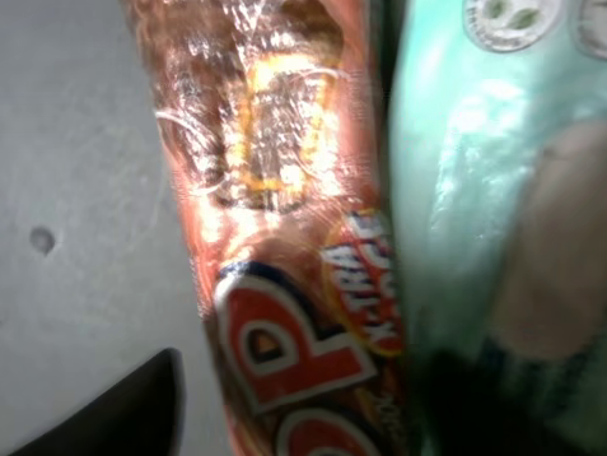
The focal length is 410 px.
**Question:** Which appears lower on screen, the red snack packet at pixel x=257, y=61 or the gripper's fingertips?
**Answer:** The gripper's fingertips

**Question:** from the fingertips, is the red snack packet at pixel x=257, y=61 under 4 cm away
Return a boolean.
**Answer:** False

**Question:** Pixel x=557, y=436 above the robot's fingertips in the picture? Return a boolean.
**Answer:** False

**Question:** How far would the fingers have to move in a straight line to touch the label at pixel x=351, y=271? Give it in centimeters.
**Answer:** Approximately 3.5 cm

